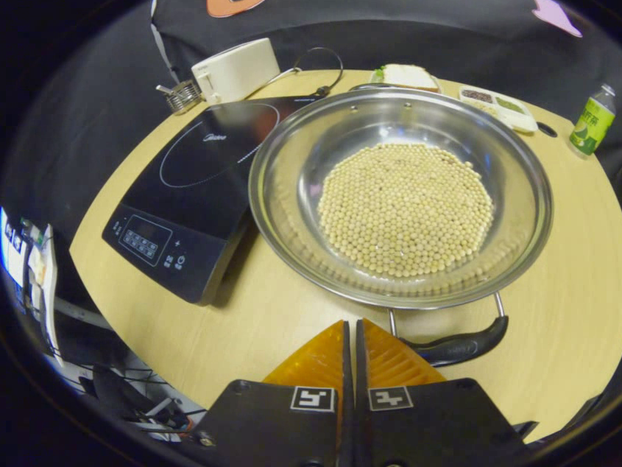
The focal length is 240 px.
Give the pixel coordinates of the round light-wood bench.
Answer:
(583, 255)

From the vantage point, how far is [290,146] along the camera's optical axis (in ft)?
0.783

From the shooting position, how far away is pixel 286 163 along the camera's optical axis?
0.236m

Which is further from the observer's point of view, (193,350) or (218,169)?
(218,169)

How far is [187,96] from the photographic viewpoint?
1.703 feet

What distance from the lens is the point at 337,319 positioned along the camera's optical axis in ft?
0.659

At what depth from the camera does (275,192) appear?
0.218 m

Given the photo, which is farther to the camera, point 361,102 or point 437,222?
point 361,102

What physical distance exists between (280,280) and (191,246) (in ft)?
0.320

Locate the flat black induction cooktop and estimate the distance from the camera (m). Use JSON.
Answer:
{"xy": [185, 181], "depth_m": 0.268}

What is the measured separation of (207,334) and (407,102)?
0.378 metres

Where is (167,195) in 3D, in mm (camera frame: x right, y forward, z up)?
(-186, 261, 53)

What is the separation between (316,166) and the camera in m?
0.257

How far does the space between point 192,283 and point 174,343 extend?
4.30 inches

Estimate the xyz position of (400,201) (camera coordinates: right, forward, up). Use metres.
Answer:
(0.089, 0.226, 0.037)

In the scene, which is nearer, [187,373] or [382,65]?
[187,373]

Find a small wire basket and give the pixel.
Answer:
[182, 95]

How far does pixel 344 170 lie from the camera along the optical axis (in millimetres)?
259

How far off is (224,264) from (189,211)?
0.087m

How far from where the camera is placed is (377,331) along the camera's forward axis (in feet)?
0.411

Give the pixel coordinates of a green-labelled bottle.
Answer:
(592, 119)

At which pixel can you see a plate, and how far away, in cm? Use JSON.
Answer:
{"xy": [438, 86], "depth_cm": 35.1}

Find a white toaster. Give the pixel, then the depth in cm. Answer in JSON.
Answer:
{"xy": [236, 71], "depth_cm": 41.4}
